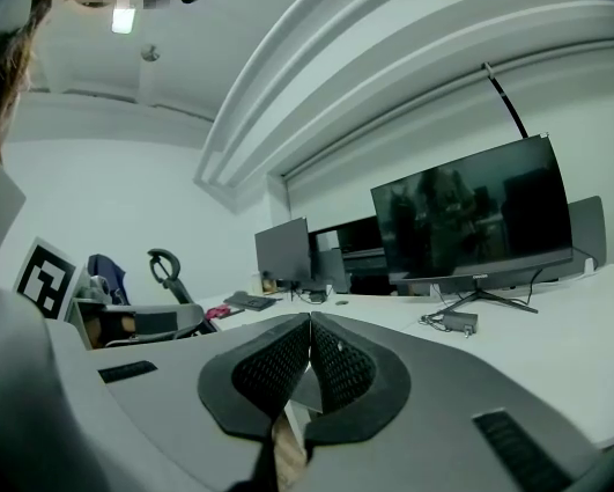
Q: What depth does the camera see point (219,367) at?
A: 5.6 centimeters
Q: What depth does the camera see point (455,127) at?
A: 60.7 centimeters
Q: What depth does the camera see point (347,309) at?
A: 70.9 centimeters
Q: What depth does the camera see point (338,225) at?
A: 123.0 centimeters
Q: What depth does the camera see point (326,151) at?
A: 117.9 centimeters
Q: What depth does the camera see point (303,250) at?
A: 94.9 centimeters
